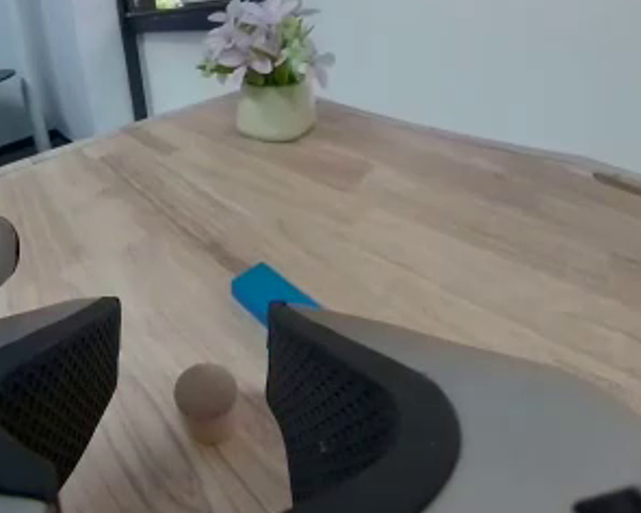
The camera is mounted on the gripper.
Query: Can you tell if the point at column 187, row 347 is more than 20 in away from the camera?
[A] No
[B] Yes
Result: A
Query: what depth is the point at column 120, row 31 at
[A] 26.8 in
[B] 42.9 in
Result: B
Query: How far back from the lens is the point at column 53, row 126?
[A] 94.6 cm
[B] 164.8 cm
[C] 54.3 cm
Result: B
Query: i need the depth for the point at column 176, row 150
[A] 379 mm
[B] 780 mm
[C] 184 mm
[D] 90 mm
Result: A
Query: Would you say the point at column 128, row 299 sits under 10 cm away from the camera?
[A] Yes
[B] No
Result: B
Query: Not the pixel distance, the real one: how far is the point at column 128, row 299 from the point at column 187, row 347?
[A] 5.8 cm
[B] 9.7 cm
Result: A
